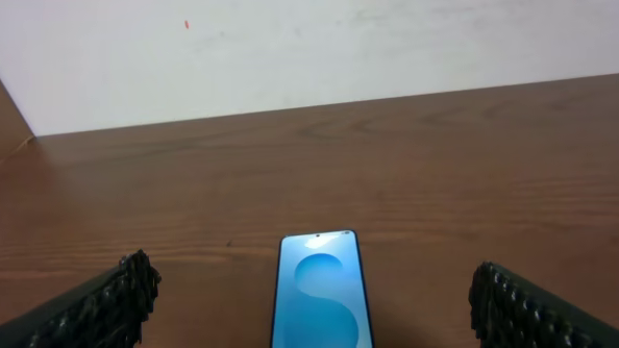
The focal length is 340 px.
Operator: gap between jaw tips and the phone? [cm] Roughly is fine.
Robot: Distance is 18 cm.
